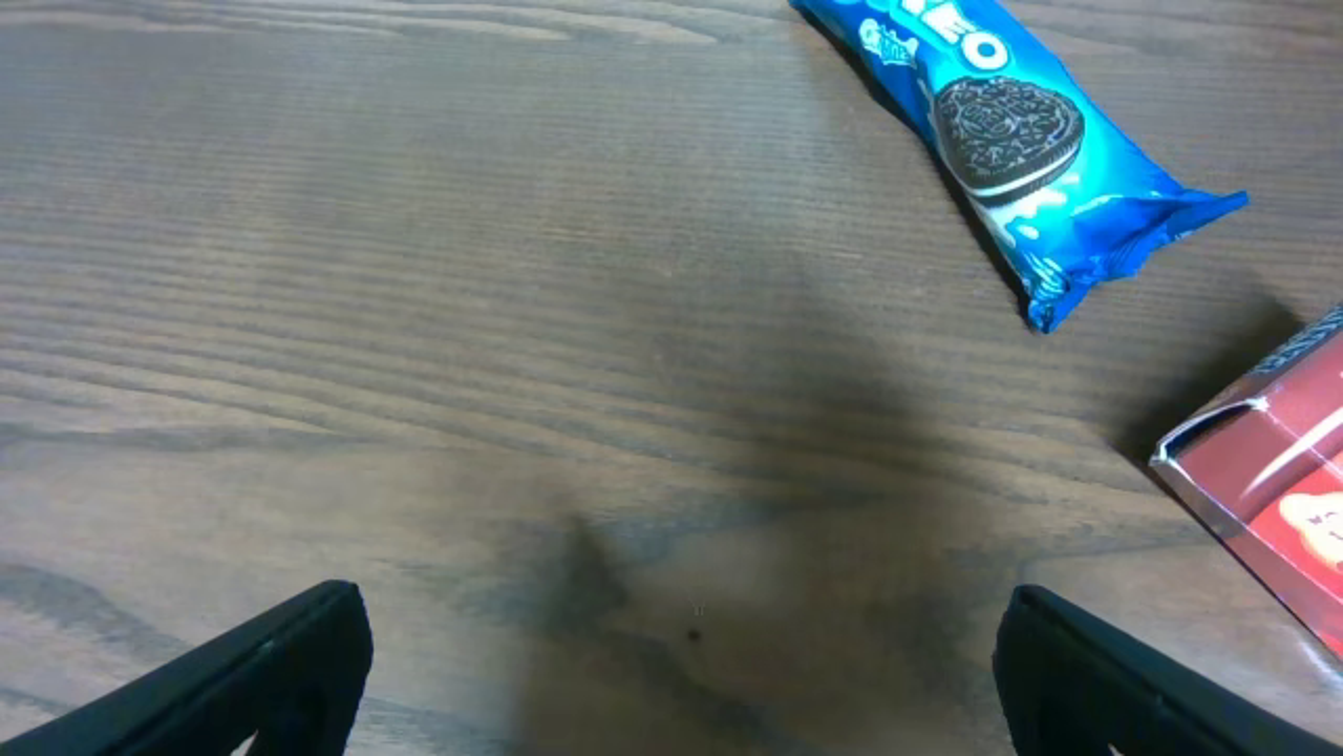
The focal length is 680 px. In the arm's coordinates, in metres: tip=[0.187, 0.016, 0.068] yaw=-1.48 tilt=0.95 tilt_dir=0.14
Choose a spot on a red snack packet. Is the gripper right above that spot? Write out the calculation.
Red snack packet: pixel (1283, 484)
Going straight down, the gripper lands at: (691, 672)
Offset right in the picture ≈ 0.126 m
Offset up in the picture ≈ 0.034 m
Picture right, in the arm's axes = (cos(yaw), sin(yaw)) = (cos(-1.48), sin(-1.48)) = (0.091, -0.996)
Picture up, in the arm's axes = (-sin(yaw), cos(yaw)) = (0.996, 0.091)
Move = offset right * picture right + offset up * picture up = 0.126 * (0.091, -0.996) + 0.034 * (0.996, 0.091) = (0.045, -0.122) m
Target = tip + move = (0.187, 0.016) + (0.045, -0.122) = (0.232, -0.106) m
Distance to move = sqrt(0.045^2 + (-0.122)^2) = 0.130 m
Lined up (within 0.02 m)? 0.130 >= 0.02, so no
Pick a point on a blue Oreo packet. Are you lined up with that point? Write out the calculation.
Blue Oreo packet: pixel (1004, 137)
Going straight down, the gripper lands at: (691, 672)
Offset right in the picture ≈ 0.090 m
Offset up in the picture ≈ 0.135 m
Picture right, in the arm's axes = (cos(yaw), sin(yaw)) = (cos(-1.48), sin(-1.48)) = (0.091, -0.996)
Picture up, in the arm's axes = (-sin(yaw), cos(yaw)) = (0.996, 0.091)
Move = offset right * picture right + offset up * picture up = 0.090 * (0.091, -0.996) + 0.135 * (0.996, 0.091) = (0.143, -0.077) m
Target = tip + move = (0.187, 0.016) + (0.143, -0.077) = (0.330, -0.061) m
Distance to move = sqrt(0.143^2 + (-0.077)^2) = 0.162 m
Lined up (within 0.02 m)? 0.162 >= 0.02, so no
